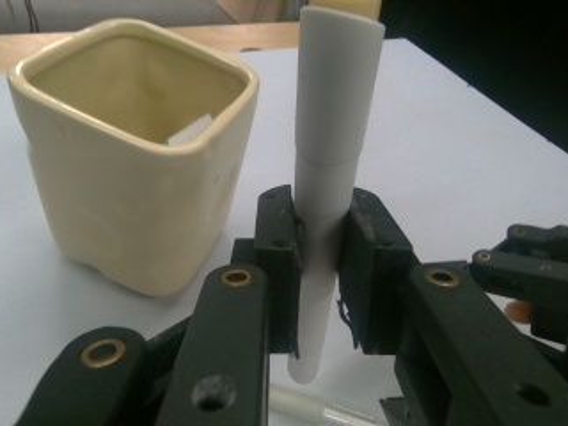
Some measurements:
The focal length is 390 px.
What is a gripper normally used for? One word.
Grasping
depth from camera for the point at [402, 114]
[inches] A rough figure will do.
17 inches
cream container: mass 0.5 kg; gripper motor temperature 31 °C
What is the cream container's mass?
0.5 kg
Need depth of the cream square cup at pixel [139, 160] from the camera. [inches] A rough figure will do.
5 inches
What's the camera depth reading for the white tube-like pen cap at pixel [329, 151]? [inches] A rough figure will do.
3 inches
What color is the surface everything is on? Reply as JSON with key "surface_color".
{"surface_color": "white"}
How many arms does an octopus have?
An octopus has eight arms.
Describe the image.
A black robotic gripper holds a white marker-like object upright beside a cream-colored, square-shaped cup on a white surface.
